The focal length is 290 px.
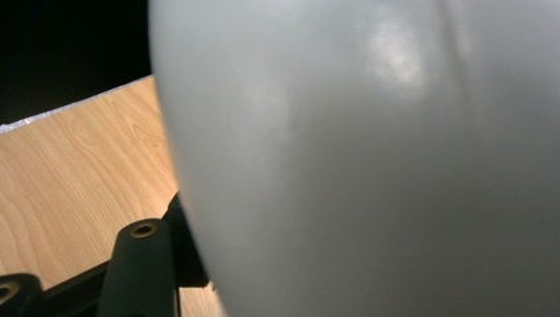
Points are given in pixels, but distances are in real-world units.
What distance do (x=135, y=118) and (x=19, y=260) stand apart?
0.233 m

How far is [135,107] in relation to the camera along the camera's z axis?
0.466 m

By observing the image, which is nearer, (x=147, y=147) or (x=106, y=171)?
(x=106, y=171)

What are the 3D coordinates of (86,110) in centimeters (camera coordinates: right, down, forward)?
(-30.8, -7.7, 45.5)

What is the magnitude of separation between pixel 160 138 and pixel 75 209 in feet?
0.465

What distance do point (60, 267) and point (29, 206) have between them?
9.9 centimetres

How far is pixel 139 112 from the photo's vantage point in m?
0.459

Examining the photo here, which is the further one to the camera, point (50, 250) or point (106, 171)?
point (106, 171)

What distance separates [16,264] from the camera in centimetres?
29.1

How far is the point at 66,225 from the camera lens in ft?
1.056

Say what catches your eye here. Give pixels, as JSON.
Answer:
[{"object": "white bottle", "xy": [370, 164]}]

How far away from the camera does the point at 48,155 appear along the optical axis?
1.272 feet

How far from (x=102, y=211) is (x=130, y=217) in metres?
0.035

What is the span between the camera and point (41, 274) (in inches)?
11.25

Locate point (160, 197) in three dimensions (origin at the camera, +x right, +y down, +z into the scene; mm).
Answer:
(-147, 49, 354)

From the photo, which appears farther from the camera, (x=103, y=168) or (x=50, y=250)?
(x=103, y=168)

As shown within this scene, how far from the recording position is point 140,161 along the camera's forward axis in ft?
1.282

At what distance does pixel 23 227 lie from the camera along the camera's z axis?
12.49 inches
